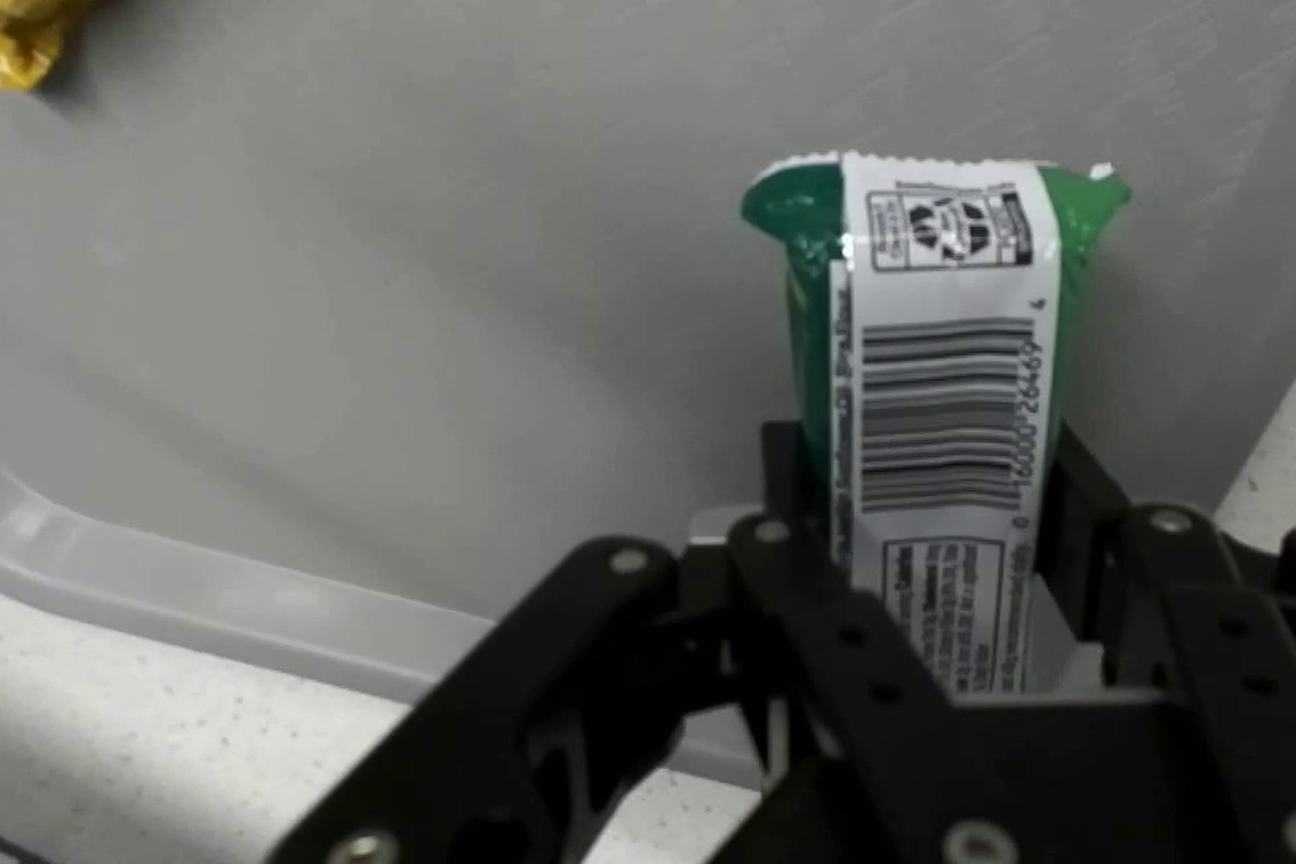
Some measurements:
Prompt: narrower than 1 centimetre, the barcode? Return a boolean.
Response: False

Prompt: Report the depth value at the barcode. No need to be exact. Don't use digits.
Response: Fourteen centimetres.

